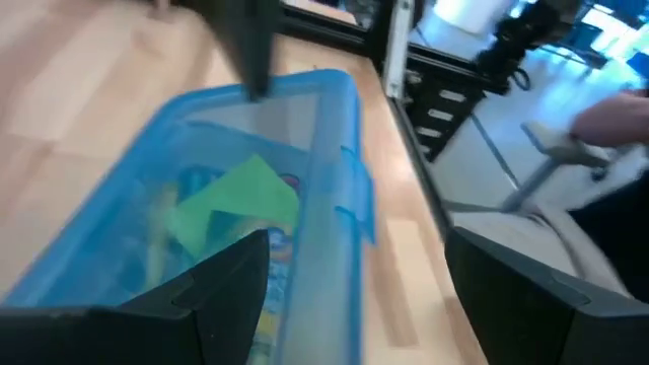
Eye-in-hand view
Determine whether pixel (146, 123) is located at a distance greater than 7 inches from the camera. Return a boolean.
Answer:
true
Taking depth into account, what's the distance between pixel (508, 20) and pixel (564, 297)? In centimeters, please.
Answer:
Taking depth into account, pixel (508, 20) and pixel (564, 297) are 61.3 centimeters apart.
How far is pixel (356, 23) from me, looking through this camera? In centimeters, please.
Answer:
Pixel (356, 23) sits 60.8 centimeters from the camera.
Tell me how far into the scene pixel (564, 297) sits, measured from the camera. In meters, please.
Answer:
Seen from the camera, pixel (564, 297) lies at a depth of 0.062 meters.
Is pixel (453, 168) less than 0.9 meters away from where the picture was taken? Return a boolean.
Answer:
false
